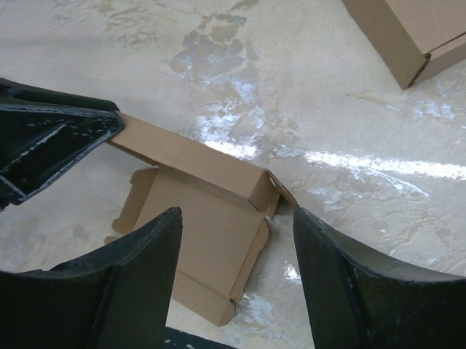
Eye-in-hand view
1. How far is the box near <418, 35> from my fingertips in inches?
6.7
